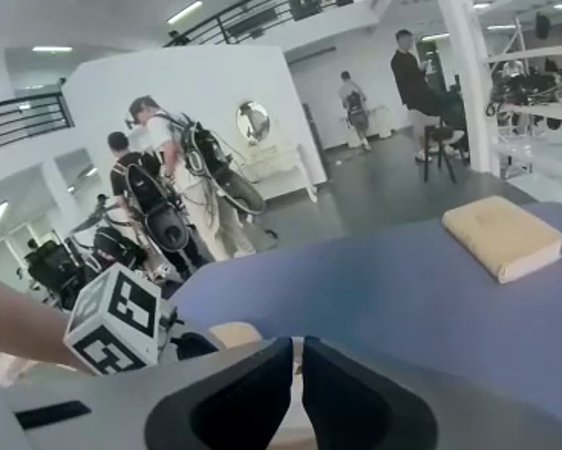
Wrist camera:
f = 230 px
Comparing how far the spot at [107, 337] and the spot at [487, 179] are from the camera, the nearer is the spot at [107, 337].
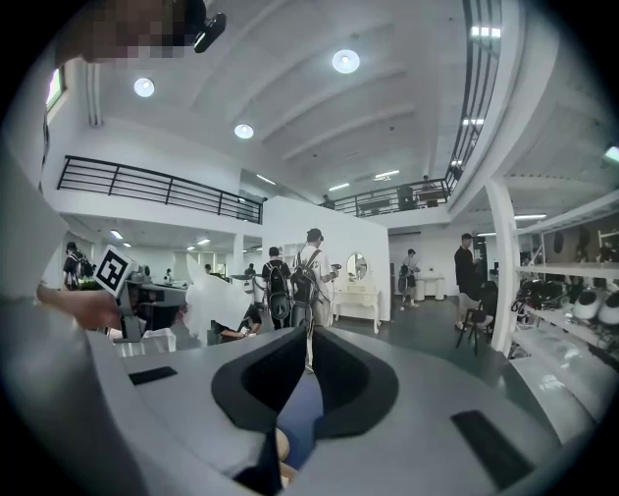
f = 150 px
Comparing how far the spot at [361, 227] and the spot at [431, 297] are from the camera, the nearer is the spot at [361, 227].
